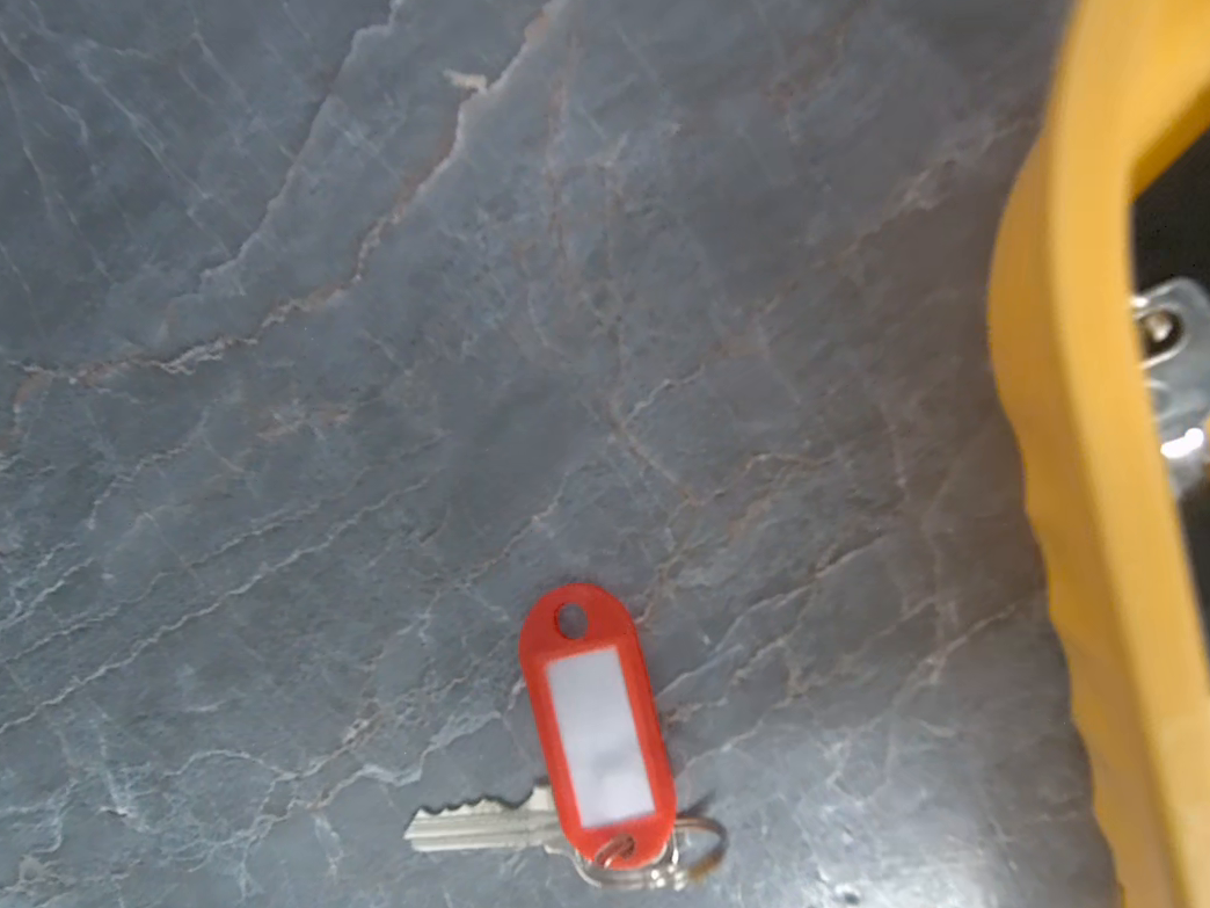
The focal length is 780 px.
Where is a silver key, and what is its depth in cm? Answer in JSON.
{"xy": [493, 823], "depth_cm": 14.8}
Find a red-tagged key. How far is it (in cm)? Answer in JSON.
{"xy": [585, 674], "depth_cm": 13.9}
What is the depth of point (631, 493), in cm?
13.7
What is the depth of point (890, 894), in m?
0.139
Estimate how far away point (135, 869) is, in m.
0.163
